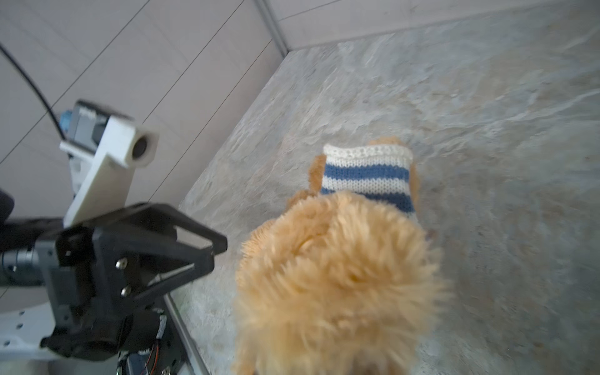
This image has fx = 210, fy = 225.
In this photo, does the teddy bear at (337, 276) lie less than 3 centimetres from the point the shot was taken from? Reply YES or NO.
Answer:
NO
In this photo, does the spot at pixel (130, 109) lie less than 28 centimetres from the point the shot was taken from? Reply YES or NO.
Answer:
NO
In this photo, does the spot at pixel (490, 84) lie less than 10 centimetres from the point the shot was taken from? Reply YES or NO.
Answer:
NO
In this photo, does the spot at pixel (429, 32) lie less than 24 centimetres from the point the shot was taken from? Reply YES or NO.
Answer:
NO
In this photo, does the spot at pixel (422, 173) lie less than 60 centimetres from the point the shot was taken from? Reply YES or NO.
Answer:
YES
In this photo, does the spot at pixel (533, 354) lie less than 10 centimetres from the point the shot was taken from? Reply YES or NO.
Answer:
NO
